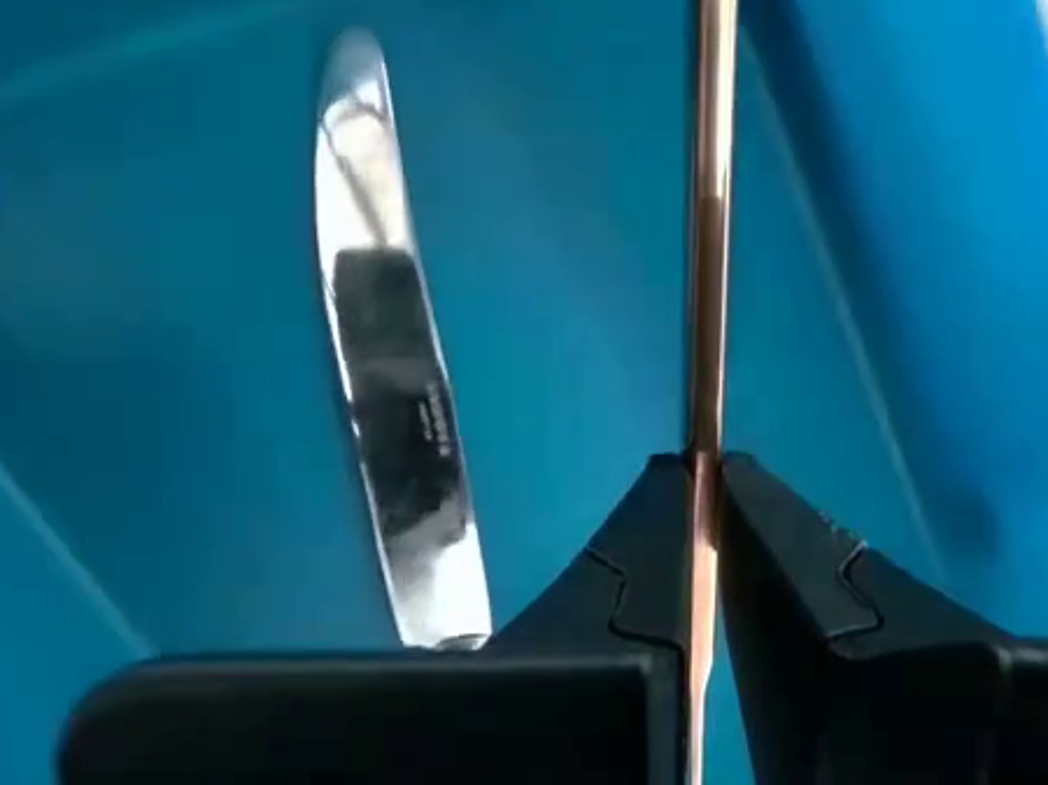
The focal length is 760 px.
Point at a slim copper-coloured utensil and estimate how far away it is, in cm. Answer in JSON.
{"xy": [706, 406], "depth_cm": 9.9}
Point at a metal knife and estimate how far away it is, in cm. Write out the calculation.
Pixel: (385, 359)
Edge pixels: (336, 353), (437, 333)
Size in the image = √((437 − 336)² + (353 − 333)²) = 103 px
True size ≈ 1.9 cm
Distance = focal length × true size / size in the image = 760 × 1.9 / 103 = 14.0 cm
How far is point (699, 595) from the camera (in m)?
0.092
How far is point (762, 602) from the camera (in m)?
0.076
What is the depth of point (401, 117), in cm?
14.1
